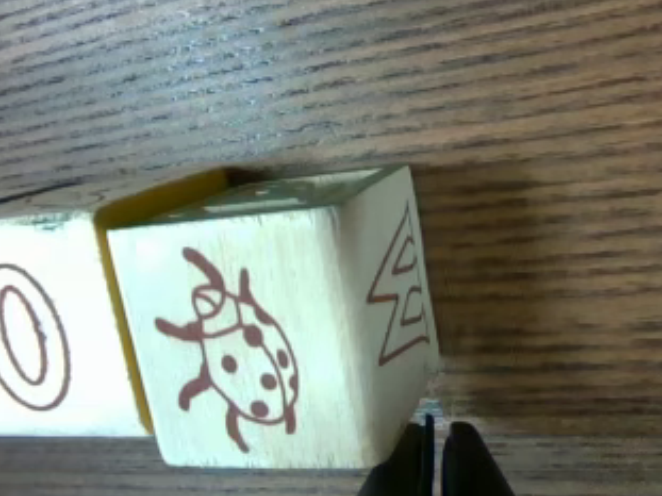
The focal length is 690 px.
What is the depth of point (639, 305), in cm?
9.4
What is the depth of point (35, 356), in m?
0.085
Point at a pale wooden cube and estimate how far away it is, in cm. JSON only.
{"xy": [275, 279], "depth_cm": 7.3}
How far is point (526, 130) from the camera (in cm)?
9.3
